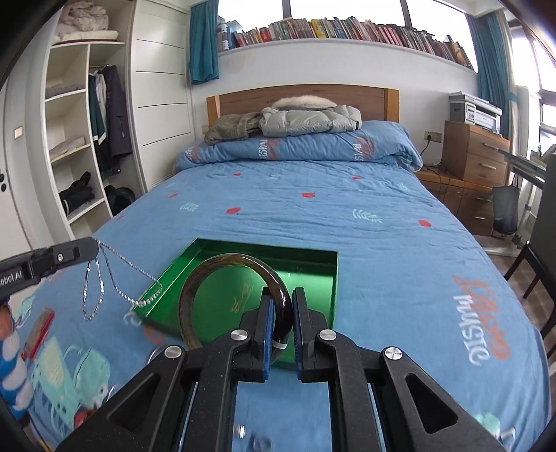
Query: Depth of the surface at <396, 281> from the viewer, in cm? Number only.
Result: 34.5
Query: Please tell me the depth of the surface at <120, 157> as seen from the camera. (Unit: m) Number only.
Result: 1.153
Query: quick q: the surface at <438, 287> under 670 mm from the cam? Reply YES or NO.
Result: YES
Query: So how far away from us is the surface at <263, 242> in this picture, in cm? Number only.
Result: 48.1
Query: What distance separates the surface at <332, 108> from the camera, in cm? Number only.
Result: 117.7
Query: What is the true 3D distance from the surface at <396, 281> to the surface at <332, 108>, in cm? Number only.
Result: 123.9
